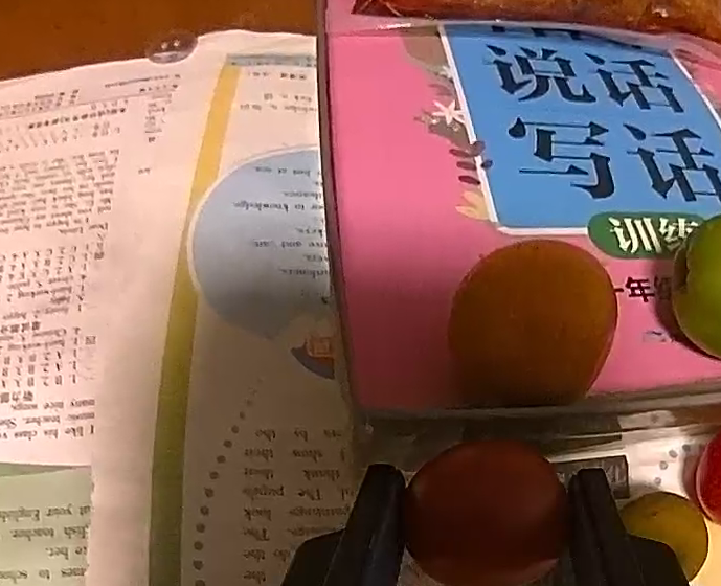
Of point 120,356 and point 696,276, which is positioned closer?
point 696,276

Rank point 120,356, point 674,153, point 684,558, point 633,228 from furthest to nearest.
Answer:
point 674,153 → point 633,228 → point 120,356 → point 684,558

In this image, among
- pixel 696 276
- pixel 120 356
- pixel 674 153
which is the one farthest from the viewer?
pixel 674 153

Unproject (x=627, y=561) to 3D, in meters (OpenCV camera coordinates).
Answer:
(0.036, 0.038, 0.079)

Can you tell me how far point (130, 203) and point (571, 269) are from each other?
0.465 feet

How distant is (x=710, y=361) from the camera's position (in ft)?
0.55

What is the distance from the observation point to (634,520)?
13.1 centimetres

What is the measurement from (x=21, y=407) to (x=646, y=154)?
8.78 inches

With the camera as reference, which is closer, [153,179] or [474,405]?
[474,405]

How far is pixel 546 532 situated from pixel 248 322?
10.4 cm

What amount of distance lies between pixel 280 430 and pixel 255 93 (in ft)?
0.44

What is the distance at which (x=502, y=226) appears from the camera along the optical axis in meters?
0.19

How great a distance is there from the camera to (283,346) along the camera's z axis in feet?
0.57

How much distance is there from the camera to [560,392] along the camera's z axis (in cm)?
13.0

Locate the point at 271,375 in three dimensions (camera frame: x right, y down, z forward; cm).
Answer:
(-2.4, 2.1, 17.0)

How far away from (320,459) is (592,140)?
0.15m

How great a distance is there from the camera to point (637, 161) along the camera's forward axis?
215mm

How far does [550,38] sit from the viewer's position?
261 millimetres

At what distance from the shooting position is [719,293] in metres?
0.14

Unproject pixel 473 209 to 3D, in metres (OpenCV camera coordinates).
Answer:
(0.034, -0.026, 0.195)

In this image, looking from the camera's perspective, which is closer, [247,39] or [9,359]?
[9,359]

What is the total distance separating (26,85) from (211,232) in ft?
0.42

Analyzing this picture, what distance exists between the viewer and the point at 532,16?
0.25m
